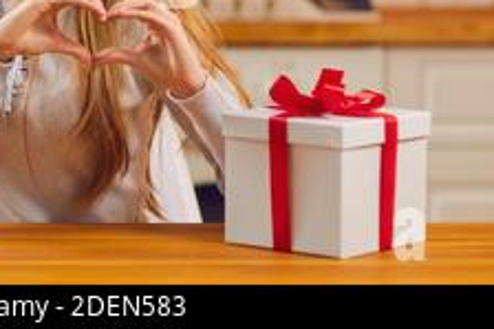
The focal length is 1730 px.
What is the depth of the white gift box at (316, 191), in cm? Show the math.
Opposite edges: (223, 183), (427, 182)
Physical size ≈ 20.5 cm
Apparent size = √((427 − 223)² + (183 − 182)²) = 204 px
Depth = focal length × physical size ÷ apparent size = 1730 × 20.5 ÷ 204 = 173.8 cm
